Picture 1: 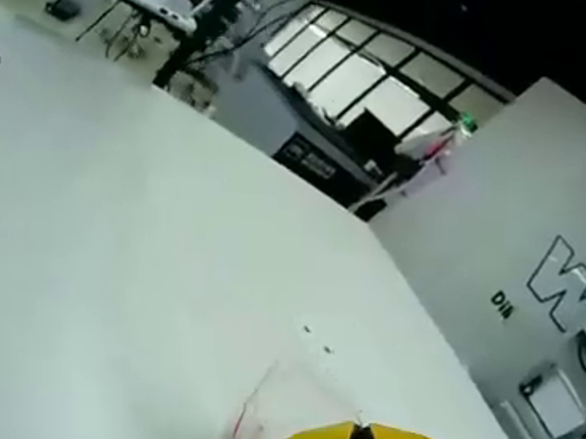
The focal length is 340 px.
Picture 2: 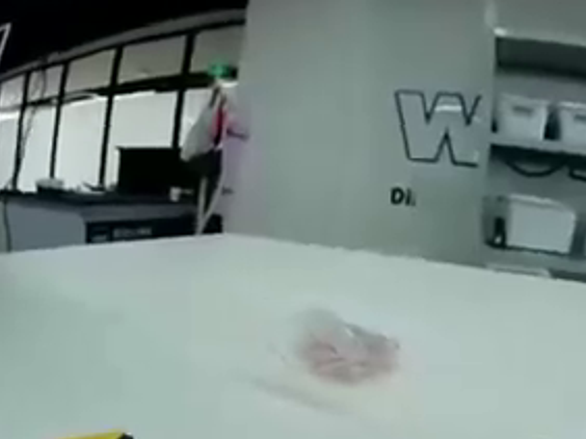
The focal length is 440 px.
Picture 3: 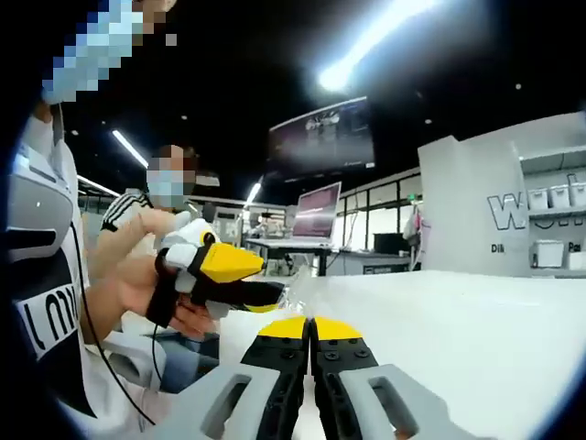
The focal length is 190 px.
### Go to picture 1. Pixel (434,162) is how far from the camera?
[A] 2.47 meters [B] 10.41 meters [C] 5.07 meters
[A]

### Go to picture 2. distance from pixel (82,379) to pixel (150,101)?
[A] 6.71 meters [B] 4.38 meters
[B]

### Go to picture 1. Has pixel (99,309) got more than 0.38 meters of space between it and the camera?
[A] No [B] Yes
[A]

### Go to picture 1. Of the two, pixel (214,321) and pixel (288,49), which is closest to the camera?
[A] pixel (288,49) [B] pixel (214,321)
[B]

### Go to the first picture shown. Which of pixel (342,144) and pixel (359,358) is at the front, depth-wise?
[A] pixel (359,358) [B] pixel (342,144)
[A]

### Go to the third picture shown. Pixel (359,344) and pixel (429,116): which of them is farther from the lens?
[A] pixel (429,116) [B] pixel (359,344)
[A]

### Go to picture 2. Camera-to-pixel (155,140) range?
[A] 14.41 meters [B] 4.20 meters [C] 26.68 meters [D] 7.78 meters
[B]

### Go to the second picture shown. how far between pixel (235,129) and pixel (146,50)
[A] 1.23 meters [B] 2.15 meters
[B]

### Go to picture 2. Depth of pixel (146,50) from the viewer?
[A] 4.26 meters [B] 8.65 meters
[A]

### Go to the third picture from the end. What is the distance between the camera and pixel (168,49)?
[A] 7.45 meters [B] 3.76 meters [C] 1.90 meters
[B]

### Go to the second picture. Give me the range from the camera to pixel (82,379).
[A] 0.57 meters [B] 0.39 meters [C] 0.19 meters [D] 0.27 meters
[D]

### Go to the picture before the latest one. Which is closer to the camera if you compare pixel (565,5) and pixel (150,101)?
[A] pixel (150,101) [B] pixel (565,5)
[B]

